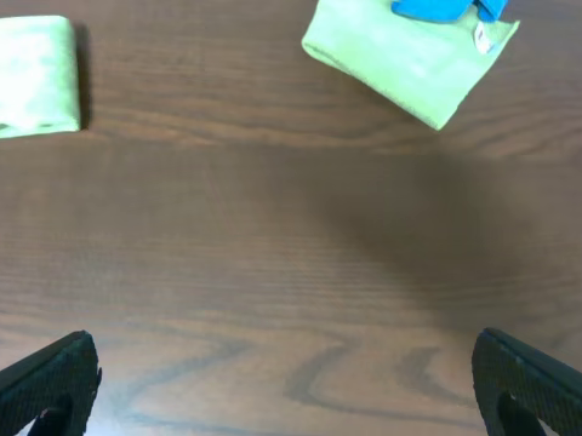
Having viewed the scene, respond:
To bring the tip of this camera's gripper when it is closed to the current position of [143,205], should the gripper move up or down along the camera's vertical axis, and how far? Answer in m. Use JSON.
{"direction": "up", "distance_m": 0.046}

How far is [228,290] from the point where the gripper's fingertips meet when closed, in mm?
239

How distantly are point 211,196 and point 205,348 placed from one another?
0.129 metres

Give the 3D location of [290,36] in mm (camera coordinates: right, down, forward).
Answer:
(-1, -194, 420)

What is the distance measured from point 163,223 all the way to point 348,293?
171mm

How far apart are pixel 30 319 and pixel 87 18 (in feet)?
1.000

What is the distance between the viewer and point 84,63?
0.382m

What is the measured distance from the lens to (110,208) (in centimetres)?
33.8

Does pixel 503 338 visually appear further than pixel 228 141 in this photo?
No

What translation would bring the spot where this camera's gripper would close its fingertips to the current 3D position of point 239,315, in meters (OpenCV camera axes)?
(-0.039, 0.046, 0.227)

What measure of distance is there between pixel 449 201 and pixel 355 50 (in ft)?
0.582

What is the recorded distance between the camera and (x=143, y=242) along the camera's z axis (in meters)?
0.332

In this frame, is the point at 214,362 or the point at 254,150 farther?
the point at 254,150

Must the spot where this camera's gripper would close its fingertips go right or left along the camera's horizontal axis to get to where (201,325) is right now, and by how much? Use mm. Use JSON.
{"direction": "left", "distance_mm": 69}

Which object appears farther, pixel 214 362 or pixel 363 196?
pixel 363 196

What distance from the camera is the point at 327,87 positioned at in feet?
1.324

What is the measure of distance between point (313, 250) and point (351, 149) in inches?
4.27

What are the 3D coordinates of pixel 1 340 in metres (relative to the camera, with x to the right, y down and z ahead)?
(-0.224, 0.095, 0.295)

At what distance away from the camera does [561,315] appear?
353 mm

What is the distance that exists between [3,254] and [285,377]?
0.252 m

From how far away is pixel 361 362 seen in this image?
1.052 feet

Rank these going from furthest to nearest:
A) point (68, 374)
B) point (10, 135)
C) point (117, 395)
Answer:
point (10, 135)
point (117, 395)
point (68, 374)

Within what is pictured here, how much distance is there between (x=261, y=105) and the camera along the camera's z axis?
1.273 ft

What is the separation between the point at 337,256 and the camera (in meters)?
0.347

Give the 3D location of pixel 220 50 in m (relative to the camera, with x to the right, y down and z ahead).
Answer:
(-0.074, -0.175, 0.405)

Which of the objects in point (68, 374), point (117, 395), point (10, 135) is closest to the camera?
point (68, 374)

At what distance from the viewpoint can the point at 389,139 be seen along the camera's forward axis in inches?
15.41
